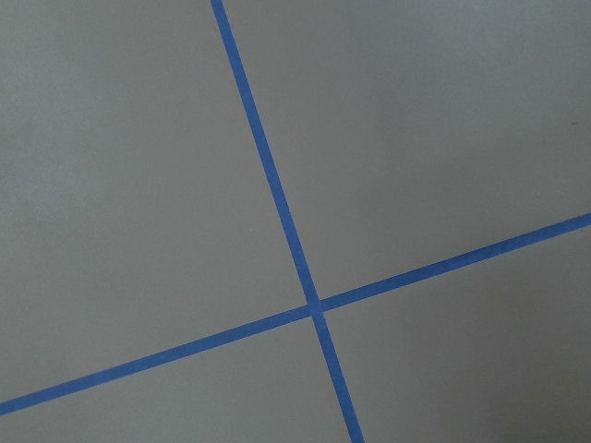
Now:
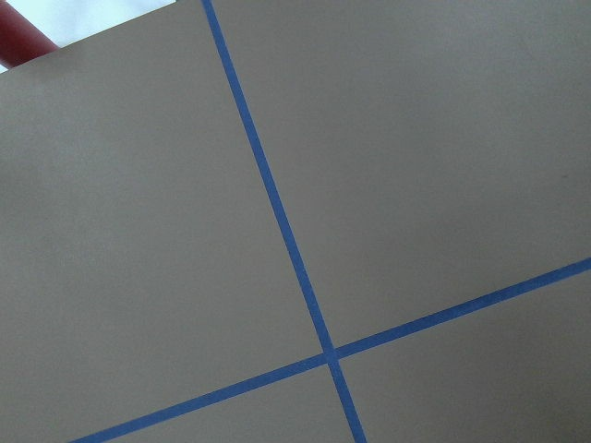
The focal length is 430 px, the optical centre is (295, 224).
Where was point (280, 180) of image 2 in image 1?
[265, 114]
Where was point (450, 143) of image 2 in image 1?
[455, 81]
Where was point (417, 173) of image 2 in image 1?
[418, 112]
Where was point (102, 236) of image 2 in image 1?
[60, 170]
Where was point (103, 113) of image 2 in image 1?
[63, 27]
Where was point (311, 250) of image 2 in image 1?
[298, 193]
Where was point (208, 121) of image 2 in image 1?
[185, 43]
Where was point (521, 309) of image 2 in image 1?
[519, 263]
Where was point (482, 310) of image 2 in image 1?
[479, 263]
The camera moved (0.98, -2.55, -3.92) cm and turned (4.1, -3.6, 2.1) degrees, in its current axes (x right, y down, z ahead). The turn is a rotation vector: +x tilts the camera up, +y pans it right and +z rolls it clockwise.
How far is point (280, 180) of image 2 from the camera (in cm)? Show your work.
In image 1: (265, 114)
Lens distortion: small
With the camera's turn undone = (265, 114) rotated by (-4.1, 3.6, -2.1) degrees = (289, 147)
Parallax in y = 147 - 180 = -33 px
Pixels from centre = 147 - 224 = -77 px
Depth = (focal length × move down - pixels from centre × move ahead) / parallax = (430 × (-2.55) - (-77) × (-3.92)) / (-33) = (-1096.5 - 301.84) / (-33) = -1398.34 / (-33) = 42.4 cm
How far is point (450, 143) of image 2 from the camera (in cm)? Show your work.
In image 1: (455, 81)
Lens distortion: small
With the camera's turn undone = (455, 81) rotated by (-4.1, 3.6, -2.1) degrees = (478, 105)
Parallax in y = 105 - 143 = -38 px
Pixels from centre = 105 - 224 = -119 px
Depth = (focal length × move down - pixels from centre × move ahead) / parallax = (430 × (-2.55) - (-119) × (-3.92)) / (-38) = (-1096.5 - 466.48) / (-38) = -1562.98 / (-38) = 41.1 cm
